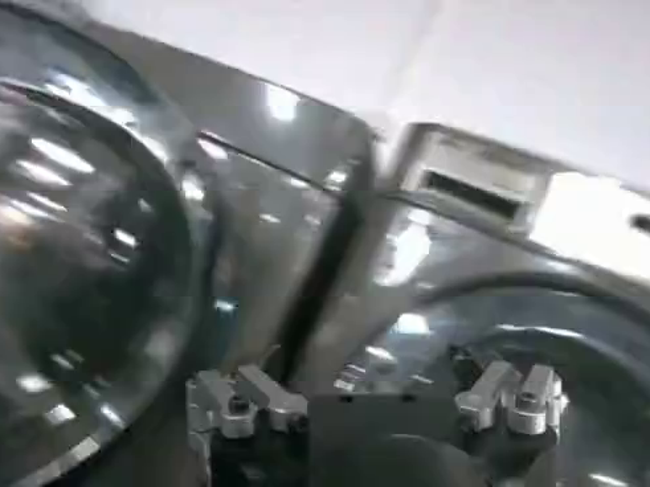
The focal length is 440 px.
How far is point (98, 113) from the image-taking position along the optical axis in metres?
0.766

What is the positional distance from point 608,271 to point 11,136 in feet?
3.191

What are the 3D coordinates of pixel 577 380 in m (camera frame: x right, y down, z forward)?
(0.346, 0.187, 0.574)

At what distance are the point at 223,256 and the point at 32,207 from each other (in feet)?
1.116

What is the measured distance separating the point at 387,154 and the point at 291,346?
366mm

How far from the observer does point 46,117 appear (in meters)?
0.778

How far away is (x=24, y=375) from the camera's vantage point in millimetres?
721

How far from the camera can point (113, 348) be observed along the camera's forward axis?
0.719 metres

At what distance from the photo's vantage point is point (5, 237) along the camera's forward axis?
752 millimetres

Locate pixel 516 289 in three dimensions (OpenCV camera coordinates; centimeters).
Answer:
(27.7, 6.6, 61.5)

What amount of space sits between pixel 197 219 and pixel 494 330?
1.561ft

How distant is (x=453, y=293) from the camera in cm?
63.6

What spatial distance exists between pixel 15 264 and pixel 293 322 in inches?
18.76

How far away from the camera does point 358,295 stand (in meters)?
0.662

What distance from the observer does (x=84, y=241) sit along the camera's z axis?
761 millimetres

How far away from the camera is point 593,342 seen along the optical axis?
570mm

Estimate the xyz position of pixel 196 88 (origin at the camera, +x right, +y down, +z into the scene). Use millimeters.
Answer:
(-224, -272, 785)

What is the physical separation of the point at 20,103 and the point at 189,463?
2.174 ft
